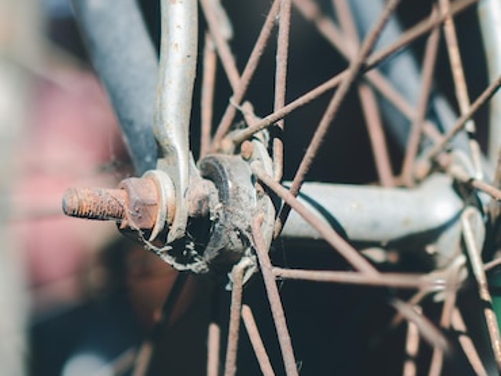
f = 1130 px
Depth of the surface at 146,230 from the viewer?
36.9 cm
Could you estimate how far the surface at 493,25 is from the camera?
41.5 cm
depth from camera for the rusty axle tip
35.9 cm
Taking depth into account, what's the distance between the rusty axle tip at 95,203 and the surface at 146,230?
2.1 cm
